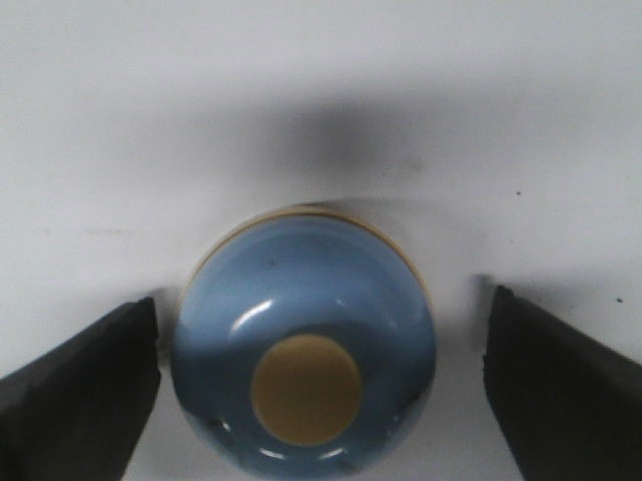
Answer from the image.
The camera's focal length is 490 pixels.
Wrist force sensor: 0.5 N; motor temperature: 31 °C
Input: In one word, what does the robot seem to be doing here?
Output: Grasping
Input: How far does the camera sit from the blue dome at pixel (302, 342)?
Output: 3.6 inches
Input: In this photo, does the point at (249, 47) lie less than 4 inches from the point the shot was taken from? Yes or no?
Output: No
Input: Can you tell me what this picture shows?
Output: A round, shiny blue object with a tan circle on it sits on a pale surface between two dark gripper fingers.
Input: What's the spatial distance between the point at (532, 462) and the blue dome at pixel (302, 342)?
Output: 1.8 inches
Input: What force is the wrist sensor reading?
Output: 0.5 N
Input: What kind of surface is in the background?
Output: A plain, pale grey surface
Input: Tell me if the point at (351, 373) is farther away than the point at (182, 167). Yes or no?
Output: No
